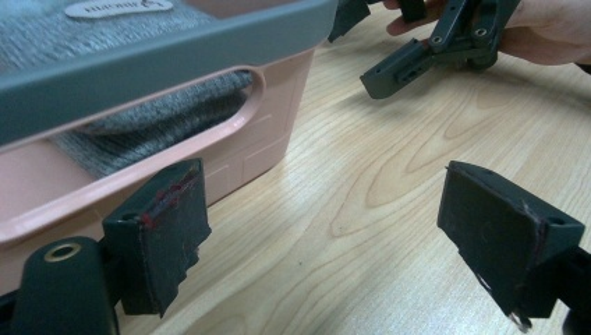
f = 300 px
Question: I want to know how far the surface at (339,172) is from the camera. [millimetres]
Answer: 171 mm

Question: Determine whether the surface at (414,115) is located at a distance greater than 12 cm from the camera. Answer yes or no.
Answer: yes

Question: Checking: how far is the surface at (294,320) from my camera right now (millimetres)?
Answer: 118 mm

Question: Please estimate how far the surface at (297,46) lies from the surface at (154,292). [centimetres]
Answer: 8.2 cm

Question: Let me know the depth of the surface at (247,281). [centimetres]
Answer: 12.5 cm

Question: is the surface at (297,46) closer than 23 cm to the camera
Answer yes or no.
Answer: yes

